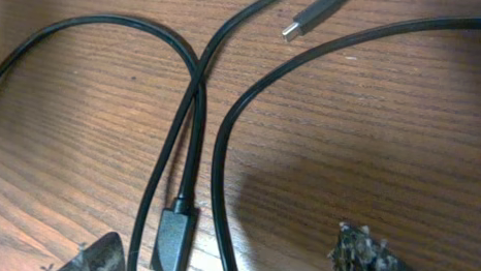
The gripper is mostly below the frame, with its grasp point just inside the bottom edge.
does the gripper need to shift right to line up with the black plug at x=177, y=228
Answer: no
How far ahead of the fingertips, along the gripper's axis, is the black plug at x=177, y=228 in centimetres?
Answer: 4.5 centimetres
